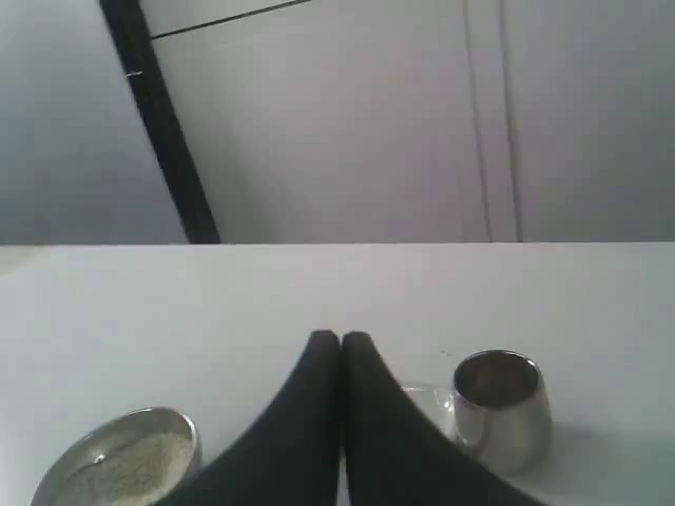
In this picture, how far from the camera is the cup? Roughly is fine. 40 cm.
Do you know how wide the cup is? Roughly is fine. 7 cm.
